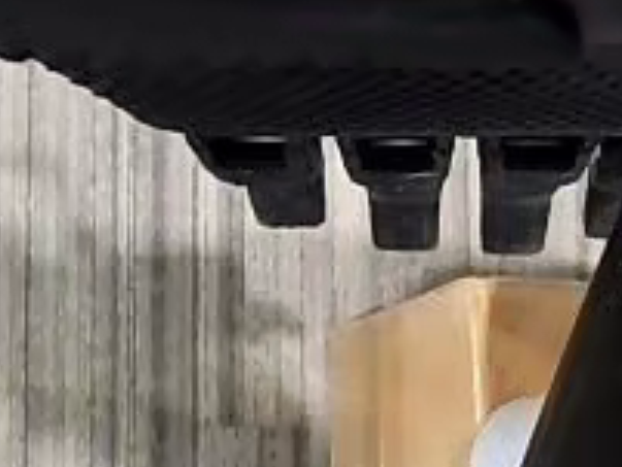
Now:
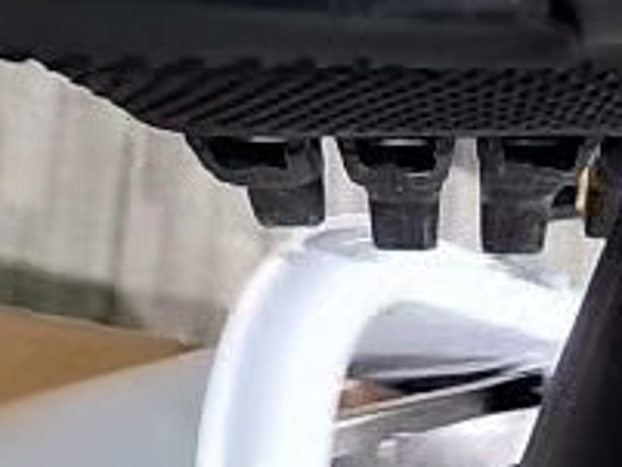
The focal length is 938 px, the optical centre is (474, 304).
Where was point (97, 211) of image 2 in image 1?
hidden
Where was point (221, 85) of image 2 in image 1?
on the gripper
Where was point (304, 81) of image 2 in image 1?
on the gripper
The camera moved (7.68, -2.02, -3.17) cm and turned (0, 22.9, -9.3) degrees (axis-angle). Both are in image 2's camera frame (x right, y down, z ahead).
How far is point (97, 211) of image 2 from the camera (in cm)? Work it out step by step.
Match in image 1: hidden, so can't triangulate
Estimated depth ≈ 67.4 cm
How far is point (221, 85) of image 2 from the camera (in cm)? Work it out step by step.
Match in image 1: it moves with the camera, so can't triangulate
Estimated depth ≈ 8.8 cm
